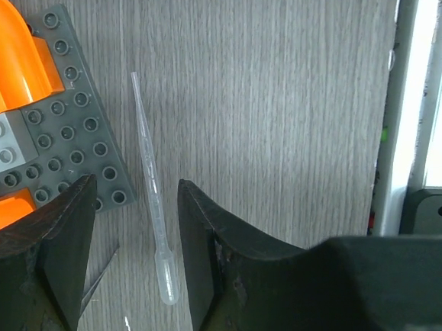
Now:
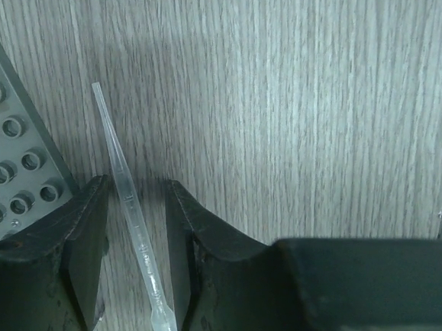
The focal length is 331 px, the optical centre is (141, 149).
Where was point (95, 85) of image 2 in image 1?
[132, 74]
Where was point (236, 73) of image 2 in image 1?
[229, 73]
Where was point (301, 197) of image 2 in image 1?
[271, 165]
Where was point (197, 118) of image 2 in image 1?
[200, 103]
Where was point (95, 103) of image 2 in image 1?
[130, 87]
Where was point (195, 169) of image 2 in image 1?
[196, 140]
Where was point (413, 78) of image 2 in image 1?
[351, 85]
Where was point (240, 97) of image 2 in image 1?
[231, 90]
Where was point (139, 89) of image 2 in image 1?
[161, 79]
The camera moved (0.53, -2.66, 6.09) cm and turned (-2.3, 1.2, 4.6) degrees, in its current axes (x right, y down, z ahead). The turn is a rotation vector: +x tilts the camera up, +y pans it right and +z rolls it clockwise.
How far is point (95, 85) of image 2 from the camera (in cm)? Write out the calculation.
Same point in image 1: (132, 74)
Lens distortion: small
Corrected for the turn = (132, 74) rotated by (2.3, -1.2, -4.6) degrees = (118, 61)
Disparity in y = 61 - 85 = -24 px
Pixels from centre = 61 - 149 = -88 px
Depth = (focal length × move down - pixels from centre × move ahead) / disparity = (331 × (-2.66) - (-88) × 6.09) / (-24) = (-880.46 - (-535.92)) / (-24) = -344.54 / (-24) = 14.4 cm
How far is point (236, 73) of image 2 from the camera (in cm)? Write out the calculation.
Same point in image 1: (229, 73)
Lens distortion: small
Corrected for the turn = (229, 73) rotated by (2.3, -1.2, -4.6) degrees = (216, 53)
Disparity in x = 216 - 236 = -20 px
Pixels from centre = 216 - 141 = 75 px
Depth = (focal length × move right - pixels from centre × move ahead) / disparity = (331 × 0.53 - 75 × 6.09) / (-20) = (175.43 - 456.75) / (-20) = -281.32 / (-20) = 14.1 cm
